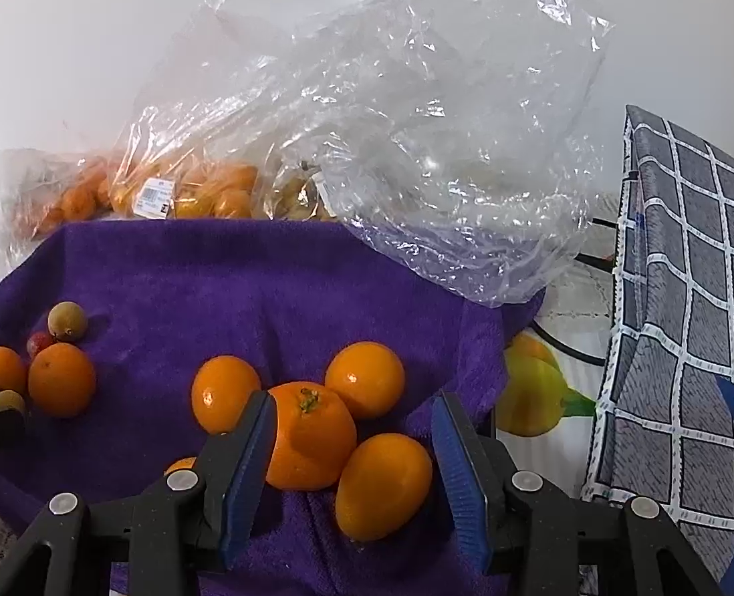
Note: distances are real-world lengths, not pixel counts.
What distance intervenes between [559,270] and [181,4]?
1.381ft

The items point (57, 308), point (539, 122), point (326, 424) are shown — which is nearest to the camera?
point (326, 424)

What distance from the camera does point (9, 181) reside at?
0.287 m

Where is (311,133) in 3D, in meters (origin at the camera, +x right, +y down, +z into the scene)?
(-0.041, -0.124, 0.291)

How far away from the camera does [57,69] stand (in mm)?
353

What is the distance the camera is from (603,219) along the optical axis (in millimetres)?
286

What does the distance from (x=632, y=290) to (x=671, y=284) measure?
0.023 m

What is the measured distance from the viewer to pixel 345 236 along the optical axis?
0.780 feet

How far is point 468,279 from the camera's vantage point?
195 mm

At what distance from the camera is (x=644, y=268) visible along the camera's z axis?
18.9cm

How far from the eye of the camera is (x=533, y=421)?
0.178m

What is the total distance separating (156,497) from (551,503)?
71 mm

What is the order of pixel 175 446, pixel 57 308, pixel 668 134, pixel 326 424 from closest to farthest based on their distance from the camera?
pixel 326 424 < pixel 175 446 < pixel 57 308 < pixel 668 134

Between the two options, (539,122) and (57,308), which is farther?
(57,308)

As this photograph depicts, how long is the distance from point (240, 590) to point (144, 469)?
75 millimetres

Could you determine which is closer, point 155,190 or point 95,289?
point 95,289

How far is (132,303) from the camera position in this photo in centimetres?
24.9

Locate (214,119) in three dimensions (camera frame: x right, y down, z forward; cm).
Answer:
(-13.7, -16.2, 33.0)

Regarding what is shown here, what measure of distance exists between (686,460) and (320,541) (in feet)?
0.508

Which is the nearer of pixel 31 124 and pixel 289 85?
pixel 289 85

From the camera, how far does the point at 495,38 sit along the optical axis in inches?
6.75

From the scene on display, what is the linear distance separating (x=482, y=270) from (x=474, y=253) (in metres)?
0.013

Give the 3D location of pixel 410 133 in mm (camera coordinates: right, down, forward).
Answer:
(29, -107, 252)
